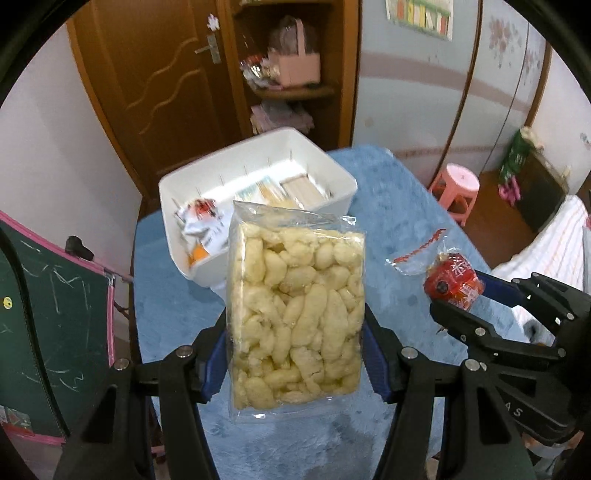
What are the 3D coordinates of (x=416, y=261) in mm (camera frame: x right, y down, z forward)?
(92, 8, 153)

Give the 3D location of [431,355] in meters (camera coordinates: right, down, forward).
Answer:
(0.212, 0.162, 0.277)

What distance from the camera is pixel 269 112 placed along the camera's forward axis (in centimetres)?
105.1

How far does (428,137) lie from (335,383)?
1364 mm

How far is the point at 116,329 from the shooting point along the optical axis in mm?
786

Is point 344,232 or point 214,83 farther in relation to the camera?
point 214,83

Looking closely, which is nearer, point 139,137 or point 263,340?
point 263,340

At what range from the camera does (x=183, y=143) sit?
1.248m

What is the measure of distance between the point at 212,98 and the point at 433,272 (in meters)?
1.441

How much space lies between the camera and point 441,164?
1.225 meters

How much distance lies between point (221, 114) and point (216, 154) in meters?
1.047

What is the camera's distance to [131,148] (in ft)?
3.623

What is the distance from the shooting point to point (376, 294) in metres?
0.339

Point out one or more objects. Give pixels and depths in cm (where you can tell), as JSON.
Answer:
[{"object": "puff bag", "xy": [296, 318], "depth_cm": 9.2}, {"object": "white bin", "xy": [332, 199]}]

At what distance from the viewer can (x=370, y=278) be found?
355 millimetres

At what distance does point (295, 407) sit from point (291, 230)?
0.083 m

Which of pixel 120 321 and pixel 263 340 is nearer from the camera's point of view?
pixel 263 340

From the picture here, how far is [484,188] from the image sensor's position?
142.8 cm
